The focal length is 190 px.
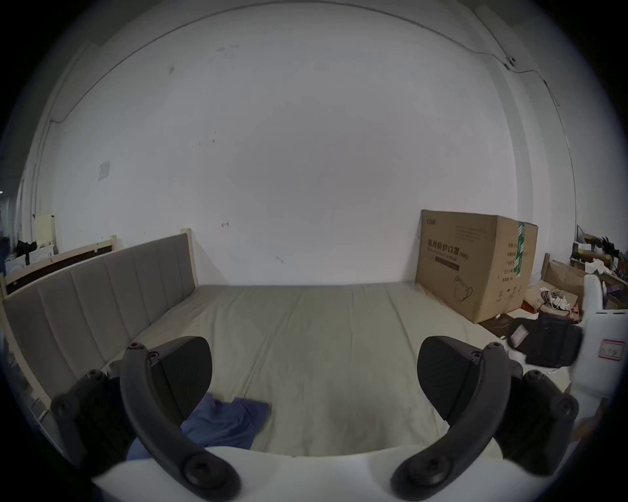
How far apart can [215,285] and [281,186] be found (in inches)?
29.49

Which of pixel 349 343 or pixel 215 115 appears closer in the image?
pixel 349 343

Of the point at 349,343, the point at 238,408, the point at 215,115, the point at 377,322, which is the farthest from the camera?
the point at 215,115

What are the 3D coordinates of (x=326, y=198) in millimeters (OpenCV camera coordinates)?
(71, -302, 1025)

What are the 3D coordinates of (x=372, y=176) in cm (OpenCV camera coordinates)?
(34.4, -44.4, 100.8)

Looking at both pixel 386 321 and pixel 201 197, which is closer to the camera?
pixel 386 321

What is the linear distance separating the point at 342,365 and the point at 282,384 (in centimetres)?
18.5

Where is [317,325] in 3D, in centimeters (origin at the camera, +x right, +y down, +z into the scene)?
(1.2, 29.2, 70.0)

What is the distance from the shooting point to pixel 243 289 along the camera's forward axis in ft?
3.401

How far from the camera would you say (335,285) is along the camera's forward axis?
1.110 meters

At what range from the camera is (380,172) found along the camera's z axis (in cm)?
100.3

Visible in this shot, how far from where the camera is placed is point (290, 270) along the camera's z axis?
1102 millimetres

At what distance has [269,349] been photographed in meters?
0.555

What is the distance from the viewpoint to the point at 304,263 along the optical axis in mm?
1097

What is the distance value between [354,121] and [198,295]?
1.371 metres

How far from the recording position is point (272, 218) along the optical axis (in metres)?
1.031

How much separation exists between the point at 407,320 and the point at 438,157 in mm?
1079

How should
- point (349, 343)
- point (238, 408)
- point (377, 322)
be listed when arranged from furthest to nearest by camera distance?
point (377, 322) > point (349, 343) > point (238, 408)

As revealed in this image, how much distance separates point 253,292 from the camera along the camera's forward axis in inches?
39.58

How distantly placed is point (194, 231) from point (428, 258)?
147.4 centimetres

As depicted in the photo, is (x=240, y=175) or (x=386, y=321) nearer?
(x=386, y=321)

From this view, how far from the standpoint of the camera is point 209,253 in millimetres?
1052

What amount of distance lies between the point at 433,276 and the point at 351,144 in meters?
0.921
